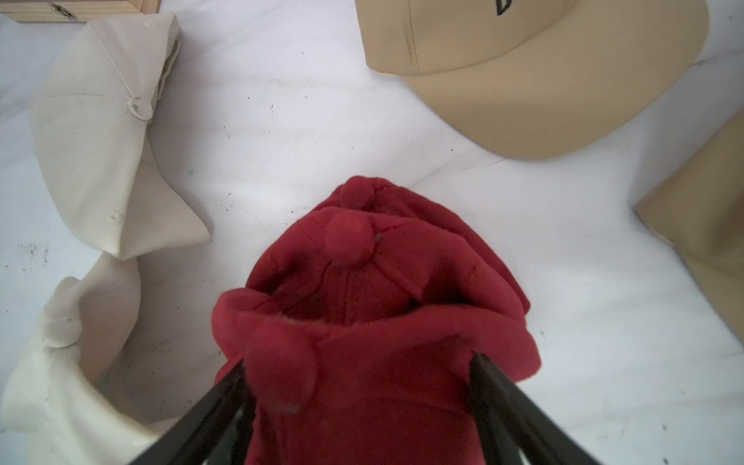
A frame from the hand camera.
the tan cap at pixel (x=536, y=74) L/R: Right.
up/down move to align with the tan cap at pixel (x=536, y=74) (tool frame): Up: 9.3 centimetres.
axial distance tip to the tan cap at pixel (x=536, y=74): 12.8 centimetres.
